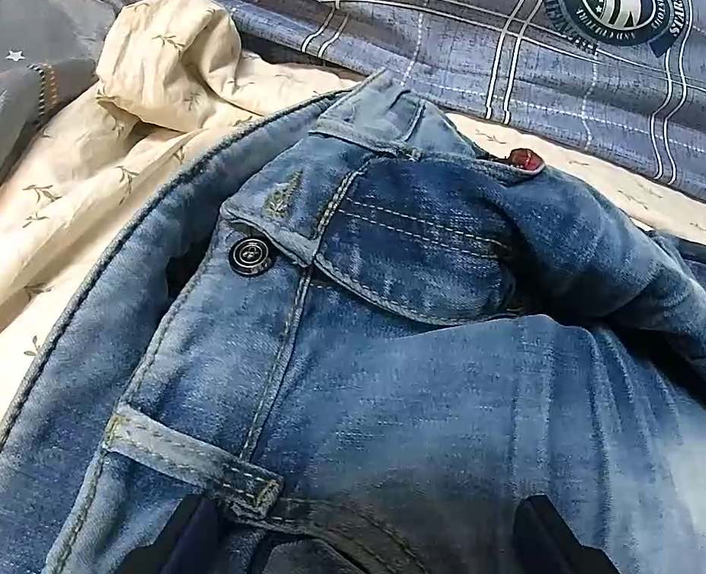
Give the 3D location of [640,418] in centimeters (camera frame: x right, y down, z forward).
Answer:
(9.9, 4.1, 13.5)

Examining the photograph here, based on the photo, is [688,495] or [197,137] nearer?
[688,495]

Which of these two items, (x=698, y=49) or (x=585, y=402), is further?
(x=698, y=49)

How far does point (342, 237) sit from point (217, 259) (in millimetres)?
44

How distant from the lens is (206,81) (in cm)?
29.0

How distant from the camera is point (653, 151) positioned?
33.5cm

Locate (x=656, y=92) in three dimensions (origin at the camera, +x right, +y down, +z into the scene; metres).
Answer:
(0.258, -0.185, 0.325)

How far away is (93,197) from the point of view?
0.670 feet

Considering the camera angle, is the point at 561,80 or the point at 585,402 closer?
the point at 585,402

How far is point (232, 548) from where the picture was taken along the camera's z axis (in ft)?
0.323

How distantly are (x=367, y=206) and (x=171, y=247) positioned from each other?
73mm

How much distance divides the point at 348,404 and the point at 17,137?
0.226 meters

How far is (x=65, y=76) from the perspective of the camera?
0.739 feet

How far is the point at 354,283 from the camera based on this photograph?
0.158m

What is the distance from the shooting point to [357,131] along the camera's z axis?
0.667 feet

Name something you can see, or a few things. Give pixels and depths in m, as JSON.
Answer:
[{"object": "blue plaid quilt", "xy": [595, 46], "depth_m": 0.332}]

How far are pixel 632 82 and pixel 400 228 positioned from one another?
1.034 feet

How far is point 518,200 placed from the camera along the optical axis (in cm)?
16.4
